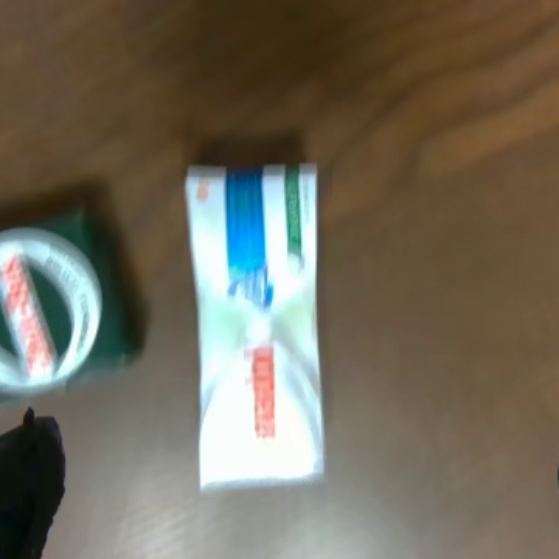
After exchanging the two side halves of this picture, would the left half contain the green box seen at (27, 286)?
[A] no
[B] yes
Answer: A
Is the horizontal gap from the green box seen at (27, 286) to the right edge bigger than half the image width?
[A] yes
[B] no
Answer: A
